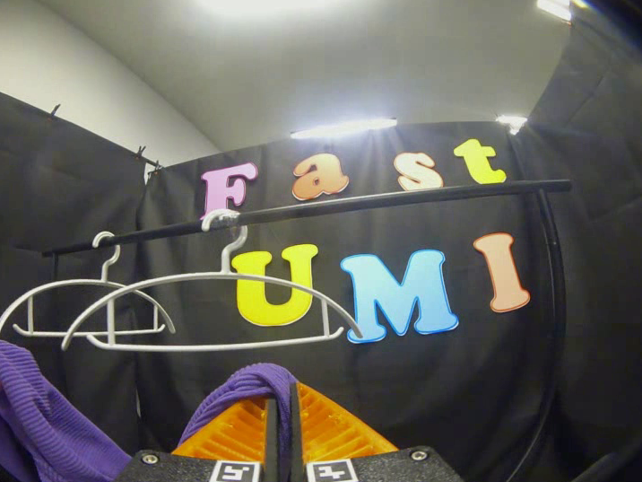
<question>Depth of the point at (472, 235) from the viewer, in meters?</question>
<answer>about 0.899m</answer>
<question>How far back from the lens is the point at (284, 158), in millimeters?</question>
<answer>about 1179mm</answer>
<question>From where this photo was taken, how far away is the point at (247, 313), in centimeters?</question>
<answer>about 92.5cm</answer>
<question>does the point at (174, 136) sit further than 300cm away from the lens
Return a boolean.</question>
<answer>false</answer>
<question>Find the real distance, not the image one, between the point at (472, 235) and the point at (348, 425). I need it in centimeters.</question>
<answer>about 96.1cm</answer>
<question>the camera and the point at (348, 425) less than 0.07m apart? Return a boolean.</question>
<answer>false</answer>
